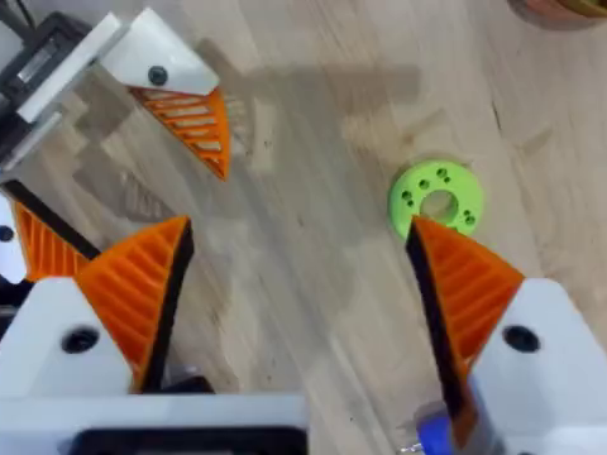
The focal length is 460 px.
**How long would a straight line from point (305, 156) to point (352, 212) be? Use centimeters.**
I'd say 7 cm.

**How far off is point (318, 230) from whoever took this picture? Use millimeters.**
Roughly 467 mm.

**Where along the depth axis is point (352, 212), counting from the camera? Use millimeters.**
Looks like 463 mm.

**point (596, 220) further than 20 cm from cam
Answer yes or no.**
yes

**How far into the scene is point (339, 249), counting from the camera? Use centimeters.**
About 47 cm.

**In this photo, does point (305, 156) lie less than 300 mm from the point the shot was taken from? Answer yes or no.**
no

